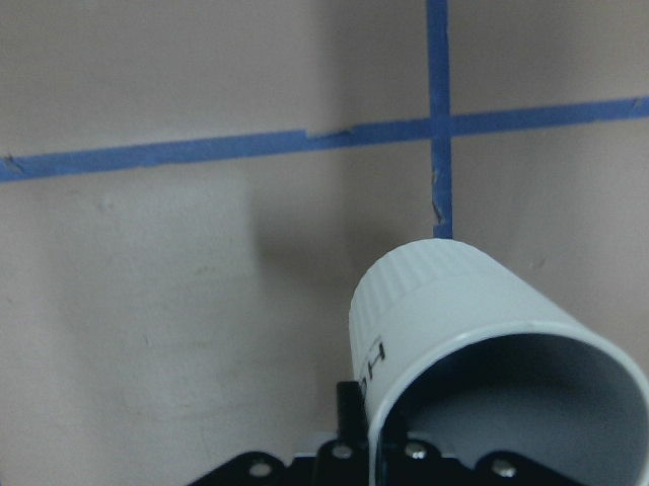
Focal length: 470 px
At what distance from the camera does pixel 420,64 appear?
A. 5.1 centimetres
B. 45.0 centimetres
C. 21.7 centimetres
D. 10.5 centimetres
C
What is the depth value of pixel 21,366?
A. 37.4 centimetres
B. 22.6 centimetres
B
Please report the distance between the lens and pixel 509,312.
A. 8.2 centimetres
B. 13.0 centimetres
B
Okay, pixel 87,232 versus pixel 492,280: which one's closer to the camera?
A. pixel 87,232
B. pixel 492,280
B
I'd like the distance from the camera to pixel 616,173.
A. 37.7 centimetres
B. 24.1 centimetres
B
Can you tell how far pixel 296,395 is from the camera?
A. 15.5 centimetres
B. 9.7 centimetres
C. 24.7 centimetres
C
Could you tell me how far apart pixel 296,395 and pixel 616,173 really are?
A. 84.5 centimetres
B. 172.8 centimetres
C. 20.2 centimetres
D. 41.3 centimetres
C
Pixel 21,366 from pixel 87,232, distance?
A. 7.5 centimetres
B. 11.4 centimetres
A
